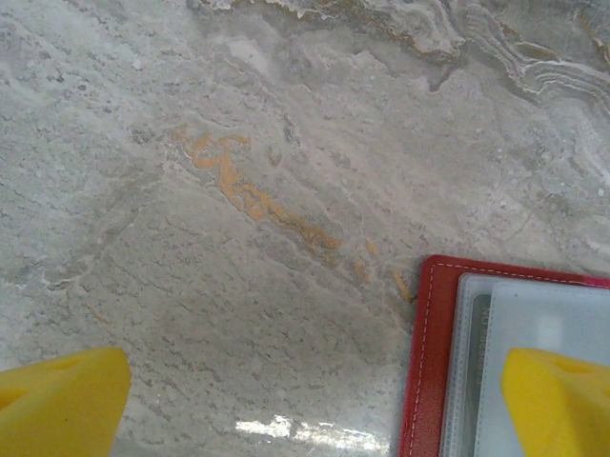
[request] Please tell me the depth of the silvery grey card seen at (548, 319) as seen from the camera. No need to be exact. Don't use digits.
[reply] one hundred thirty-three millimetres
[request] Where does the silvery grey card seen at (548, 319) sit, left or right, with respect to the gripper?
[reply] right
